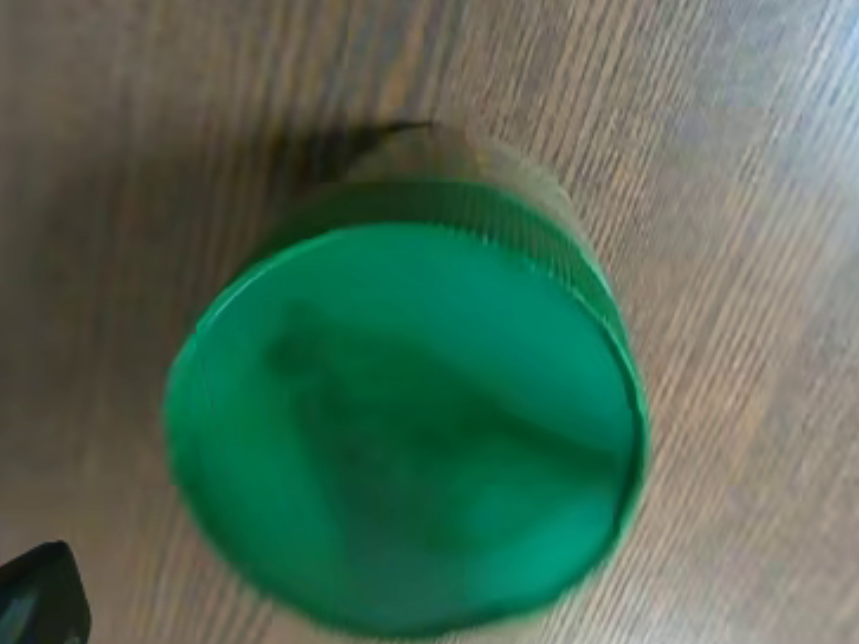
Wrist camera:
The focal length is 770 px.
Q: in the gripper's own frame, how should the end effector translate to align with the green-lidded jar? In mm, please. A rough figure will do. Answer: 11 left, 17 up
how far ahead of the gripper tips is the green-lidded jar along its axis
In mm, please. A rough figure will do. Digits only. Answer: 15
